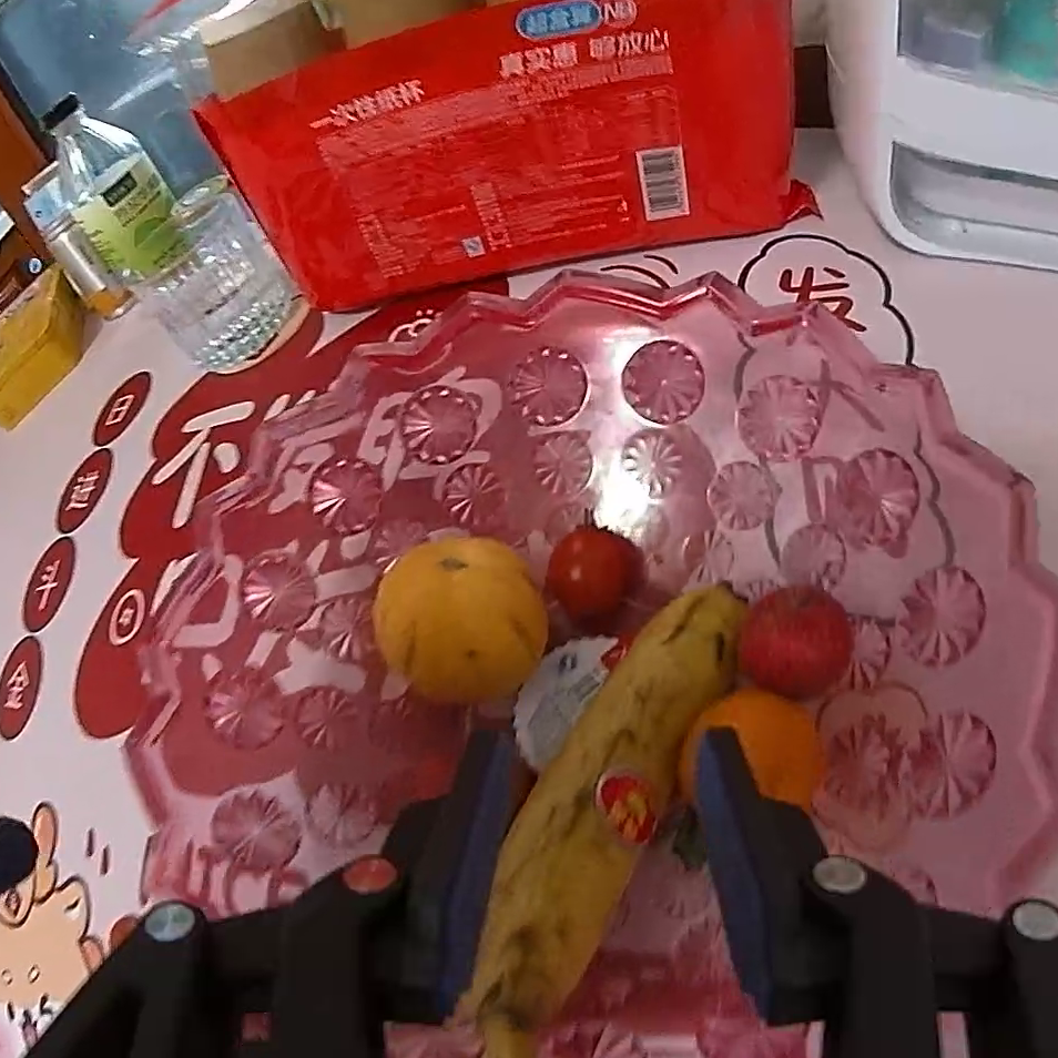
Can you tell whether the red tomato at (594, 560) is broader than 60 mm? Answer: no
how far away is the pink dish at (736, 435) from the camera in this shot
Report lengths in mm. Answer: ~228 mm
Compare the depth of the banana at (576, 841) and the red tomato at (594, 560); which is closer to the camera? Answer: the banana
